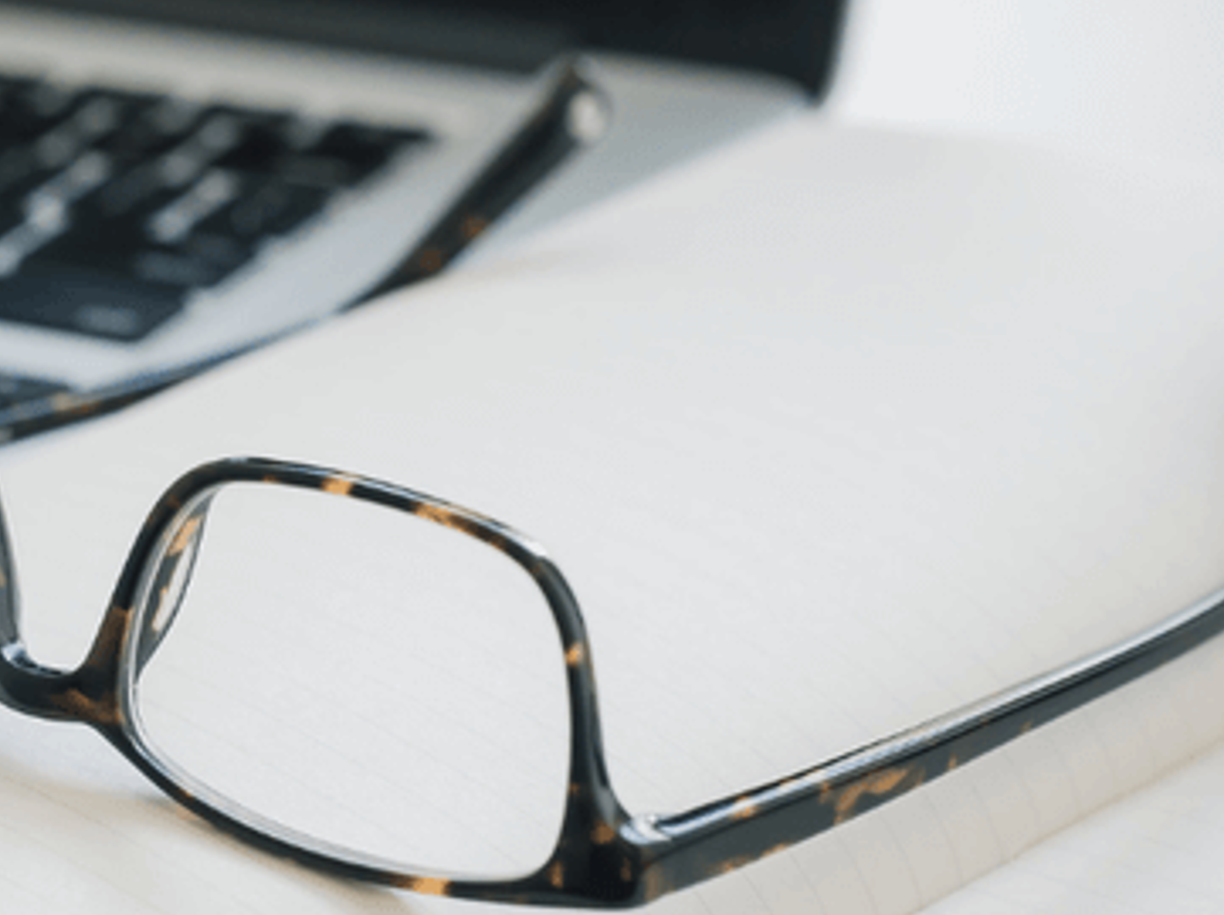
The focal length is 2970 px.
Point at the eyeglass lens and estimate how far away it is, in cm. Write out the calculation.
Pixel: (357, 682)
Edges: (161, 574), (564, 798)
Span in pixels = sqrt((564 - 161)^2 + (798 - 574)^2) = 461 px
Real span ≈ 4.8 cm
Depth = focal length * real span / span in pixels = 2970 * 4.8 / 461 = 30.9 cm
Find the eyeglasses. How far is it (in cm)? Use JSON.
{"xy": [269, 621], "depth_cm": 31.9}
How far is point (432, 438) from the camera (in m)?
0.347
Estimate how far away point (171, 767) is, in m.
0.301
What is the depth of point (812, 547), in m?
0.332
